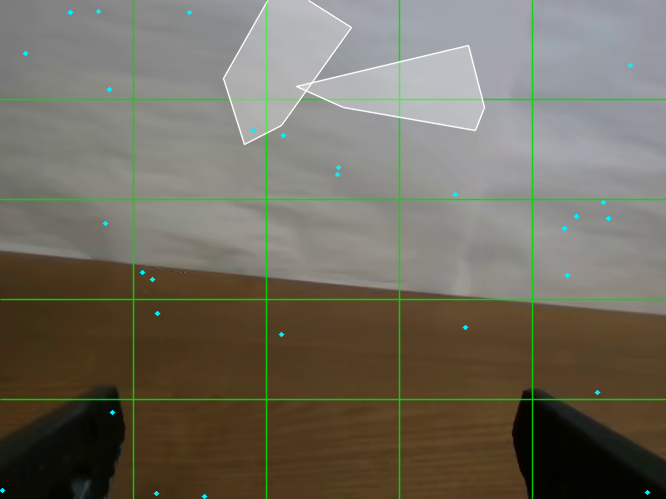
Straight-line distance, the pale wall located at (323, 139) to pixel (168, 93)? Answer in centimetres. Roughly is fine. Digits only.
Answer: 21
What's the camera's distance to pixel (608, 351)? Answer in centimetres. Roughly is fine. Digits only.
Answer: 62
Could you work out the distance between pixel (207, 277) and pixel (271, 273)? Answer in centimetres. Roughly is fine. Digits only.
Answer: 9
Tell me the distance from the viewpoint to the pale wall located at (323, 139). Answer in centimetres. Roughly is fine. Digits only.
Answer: 60
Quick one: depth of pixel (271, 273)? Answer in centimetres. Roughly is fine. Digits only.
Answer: 68
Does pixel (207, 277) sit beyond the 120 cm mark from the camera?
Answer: no
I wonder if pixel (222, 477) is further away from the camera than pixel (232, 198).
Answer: no
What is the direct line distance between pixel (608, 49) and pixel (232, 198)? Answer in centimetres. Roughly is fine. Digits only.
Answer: 52
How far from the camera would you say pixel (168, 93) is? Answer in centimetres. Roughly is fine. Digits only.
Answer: 56
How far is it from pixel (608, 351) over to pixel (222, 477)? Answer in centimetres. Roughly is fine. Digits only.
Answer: 53
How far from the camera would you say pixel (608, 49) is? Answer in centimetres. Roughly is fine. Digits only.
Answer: 58
